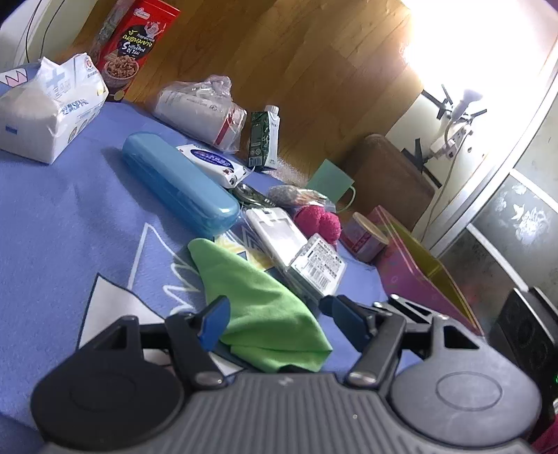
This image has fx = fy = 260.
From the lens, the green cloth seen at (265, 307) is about fifteen centimetres away.
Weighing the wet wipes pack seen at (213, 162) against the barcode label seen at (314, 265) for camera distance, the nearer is the barcode label.
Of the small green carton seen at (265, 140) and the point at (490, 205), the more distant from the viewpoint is the point at (490, 205).
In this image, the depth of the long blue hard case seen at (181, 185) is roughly twenty-one centimetres.
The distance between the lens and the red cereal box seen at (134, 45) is twenty-five centimetres.
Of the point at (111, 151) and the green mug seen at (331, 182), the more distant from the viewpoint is the green mug seen at (331, 182).
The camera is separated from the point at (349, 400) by five centimetres.
